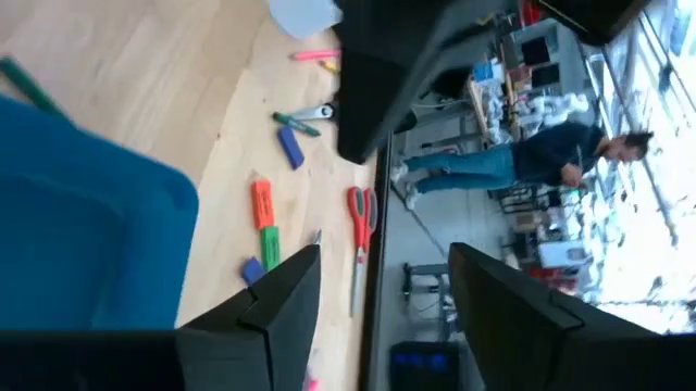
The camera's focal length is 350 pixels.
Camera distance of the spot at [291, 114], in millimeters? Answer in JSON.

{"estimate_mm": 420}

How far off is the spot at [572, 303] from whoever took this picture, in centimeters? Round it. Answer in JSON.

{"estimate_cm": 7}

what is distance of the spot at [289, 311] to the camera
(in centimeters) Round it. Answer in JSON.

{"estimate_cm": 7}

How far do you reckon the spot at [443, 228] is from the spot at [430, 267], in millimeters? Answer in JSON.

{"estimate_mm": 1175}

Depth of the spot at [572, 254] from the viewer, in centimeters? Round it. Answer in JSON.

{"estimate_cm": 397}

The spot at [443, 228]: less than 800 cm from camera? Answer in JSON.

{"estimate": true}

